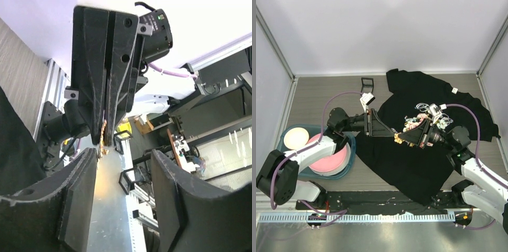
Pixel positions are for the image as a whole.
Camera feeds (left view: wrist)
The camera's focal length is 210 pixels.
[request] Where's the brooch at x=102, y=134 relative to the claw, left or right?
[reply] Left, as far as I can tell.
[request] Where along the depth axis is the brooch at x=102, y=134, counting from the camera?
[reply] The camera is 16.4 cm from the brooch at x=102, y=134.
